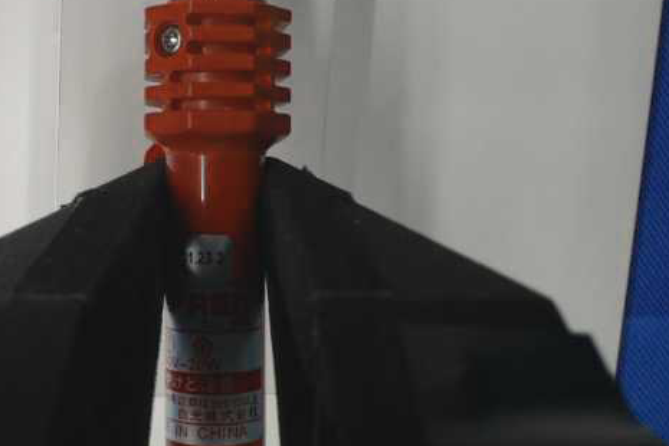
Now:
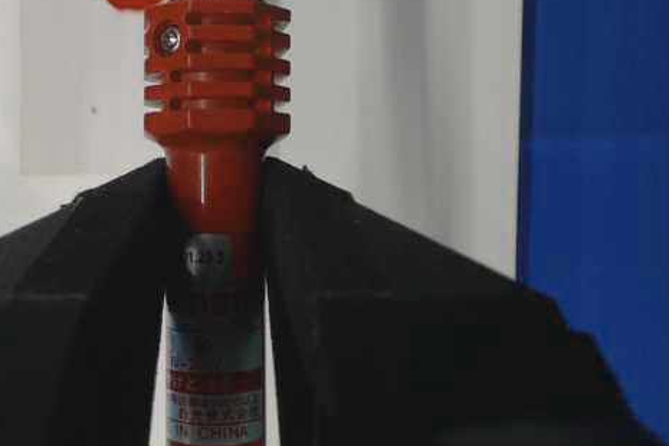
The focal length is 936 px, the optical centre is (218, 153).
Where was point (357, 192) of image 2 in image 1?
hidden
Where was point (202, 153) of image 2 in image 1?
moved
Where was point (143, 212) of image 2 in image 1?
on the gripper
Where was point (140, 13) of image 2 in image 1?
hidden
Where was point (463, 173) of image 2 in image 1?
hidden
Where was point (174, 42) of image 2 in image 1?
moved
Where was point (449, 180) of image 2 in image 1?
hidden
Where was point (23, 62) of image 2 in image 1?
hidden
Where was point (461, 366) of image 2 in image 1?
on the gripper
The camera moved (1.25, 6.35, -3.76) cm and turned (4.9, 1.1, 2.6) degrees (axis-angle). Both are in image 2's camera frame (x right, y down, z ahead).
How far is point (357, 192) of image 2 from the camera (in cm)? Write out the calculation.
In image 1: hidden, so can't triangulate
Depth by eye ≈ 25.9 cm
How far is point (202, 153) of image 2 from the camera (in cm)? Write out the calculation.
In image 1: it moved, so can't triangulate
Depth by eye ≈ 14.7 cm
